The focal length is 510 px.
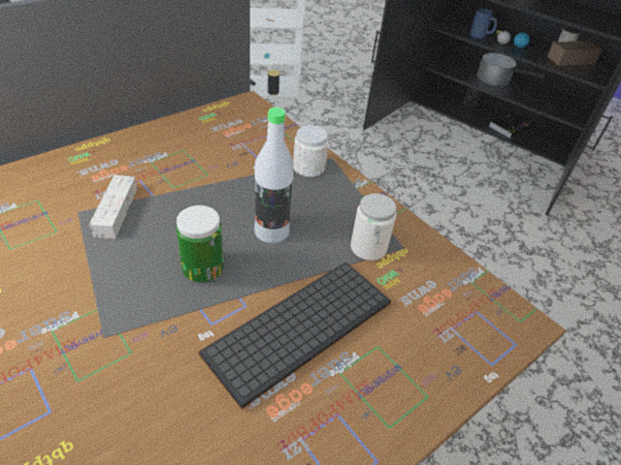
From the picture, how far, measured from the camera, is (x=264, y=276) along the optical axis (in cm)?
103.7

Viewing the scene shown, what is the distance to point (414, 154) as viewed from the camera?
2.478m

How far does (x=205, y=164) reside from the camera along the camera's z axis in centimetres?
129.3

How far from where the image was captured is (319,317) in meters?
0.954

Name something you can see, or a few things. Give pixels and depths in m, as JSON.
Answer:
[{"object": "box", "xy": [114, 207], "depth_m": 1.091}, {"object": "jar", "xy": [310, 151], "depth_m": 1.227}, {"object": "bottle", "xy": [274, 183], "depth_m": 0.994}]

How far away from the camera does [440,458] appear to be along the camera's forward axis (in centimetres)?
141.4

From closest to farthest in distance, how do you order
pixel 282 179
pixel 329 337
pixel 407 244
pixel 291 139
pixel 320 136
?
1. pixel 329 337
2. pixel 282 179
3. pixel 407 244
4. pixel 320 136
5. pixel 291 139

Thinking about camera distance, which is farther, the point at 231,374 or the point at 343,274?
the point at 343,274

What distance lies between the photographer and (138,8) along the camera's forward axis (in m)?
1.244

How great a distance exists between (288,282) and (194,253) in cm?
20.1

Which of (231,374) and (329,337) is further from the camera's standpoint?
(329,337)

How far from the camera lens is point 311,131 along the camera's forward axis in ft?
4.088

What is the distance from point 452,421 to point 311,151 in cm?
67.7

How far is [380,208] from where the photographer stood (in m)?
1.023

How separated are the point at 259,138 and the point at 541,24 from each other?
1842 mm

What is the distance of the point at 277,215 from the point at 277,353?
29.6 cm

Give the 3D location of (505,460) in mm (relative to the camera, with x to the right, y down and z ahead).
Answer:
(542, 637, 1426)

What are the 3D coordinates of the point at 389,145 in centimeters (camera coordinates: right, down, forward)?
(38.9, -42.8, 251.5)
